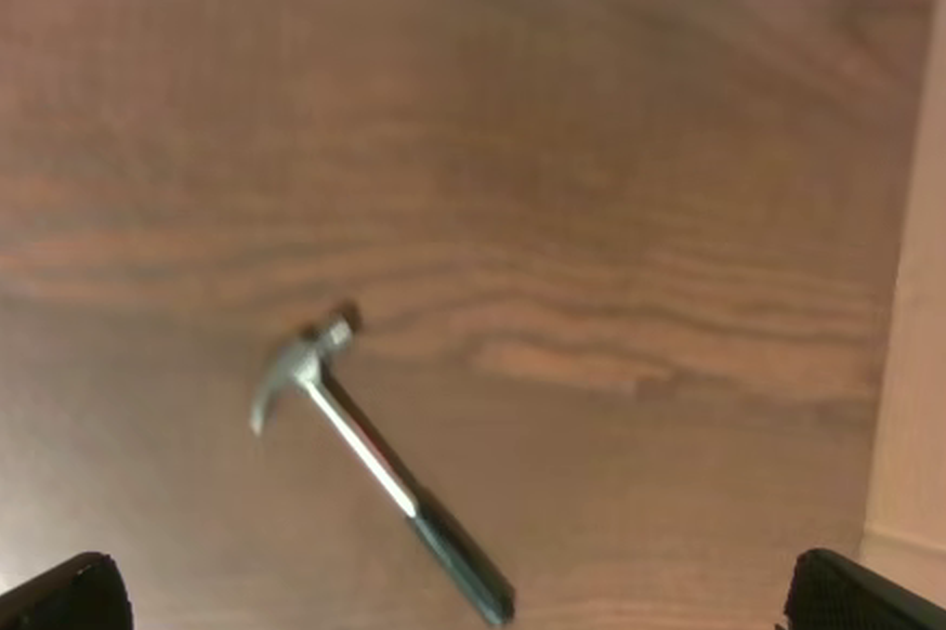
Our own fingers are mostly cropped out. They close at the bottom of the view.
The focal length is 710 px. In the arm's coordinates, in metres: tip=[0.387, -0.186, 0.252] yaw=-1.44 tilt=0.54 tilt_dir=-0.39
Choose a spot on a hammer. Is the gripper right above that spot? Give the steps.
Hammer: at (299, 369)
Spot straight below the gripper: (290, 440)
Gap right in the image ≈ 0.004 m
Gap up in the image ≈ 0.035 m
Image right, in the arm's axes = (cos(yaw), sin(yaw)) = (cos(-1.44), sin(-1.44)) = (0.130, -0.991)
Image up, in the arm's axes = (-sin(yaw), cos(yaw)) = (0.991, 0.130)
Move = gap right × image right + gap up × image up = 0.004 × (0.130, -0.991) + 0.035 × (0.991, 0.130) = (0.035, 0.001) m
New position = tip + move = (0.387, -0.186) + (0.035, 0.001) = (0.422, -0.185) m
Length of the move = √(0.035² + 0.001²) = 0.035 m
Lined up (within 0.02 m)? 0.035 ≥ 0.02, so no
